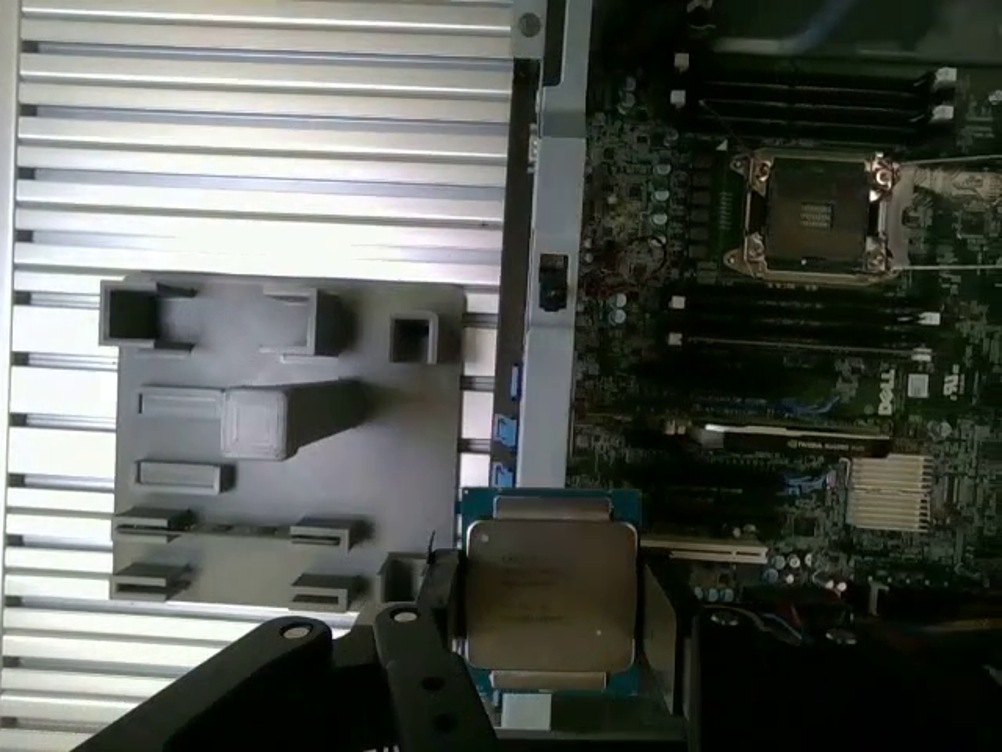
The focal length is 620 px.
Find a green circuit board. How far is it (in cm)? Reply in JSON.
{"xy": [691, 343], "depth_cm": 36.0}
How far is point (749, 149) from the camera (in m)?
0.358
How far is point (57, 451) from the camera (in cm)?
40.0
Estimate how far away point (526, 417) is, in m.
0.216
